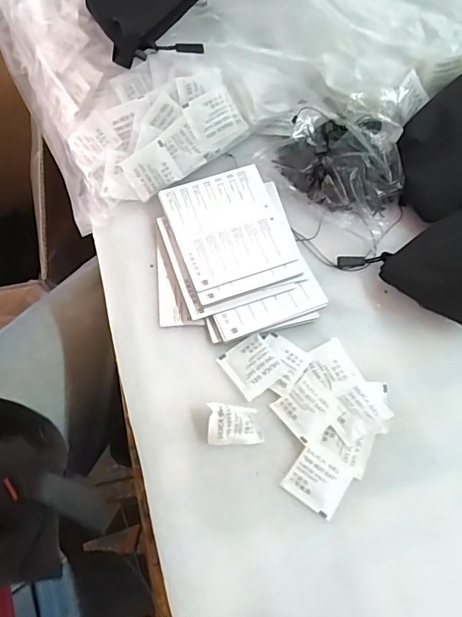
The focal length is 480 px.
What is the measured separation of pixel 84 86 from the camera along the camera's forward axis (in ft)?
1.36

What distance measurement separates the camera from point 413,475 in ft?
1.22

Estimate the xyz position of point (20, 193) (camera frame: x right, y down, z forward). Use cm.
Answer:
(-48.7, -26.3, 107.9)

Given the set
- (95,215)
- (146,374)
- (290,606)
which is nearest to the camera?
(290,606)

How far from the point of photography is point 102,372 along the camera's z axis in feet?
1.55

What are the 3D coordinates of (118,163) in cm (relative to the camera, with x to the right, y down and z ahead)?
(-10.0, -12.7, 41.7)

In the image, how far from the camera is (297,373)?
383mm

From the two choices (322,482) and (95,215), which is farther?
(95,215)

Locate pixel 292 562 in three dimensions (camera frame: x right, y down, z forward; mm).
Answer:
(40, 171, 334)

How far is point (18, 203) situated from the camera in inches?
43.33

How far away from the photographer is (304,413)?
373 mm

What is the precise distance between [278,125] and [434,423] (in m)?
0.30

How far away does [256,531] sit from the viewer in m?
0.34

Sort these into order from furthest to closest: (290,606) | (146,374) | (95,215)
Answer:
1. (95,215)
2. (146,374)
3. (290,606)

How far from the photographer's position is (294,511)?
349 mm

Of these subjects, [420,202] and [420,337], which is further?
[420,202]

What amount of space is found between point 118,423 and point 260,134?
1.047ft

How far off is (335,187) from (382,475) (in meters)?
0.24

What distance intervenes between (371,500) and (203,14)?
17.48 inches

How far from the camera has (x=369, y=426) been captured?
14.59 inches

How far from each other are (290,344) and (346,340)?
0.153ft

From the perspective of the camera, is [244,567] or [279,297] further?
[279,297]

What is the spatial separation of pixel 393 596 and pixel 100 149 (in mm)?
409
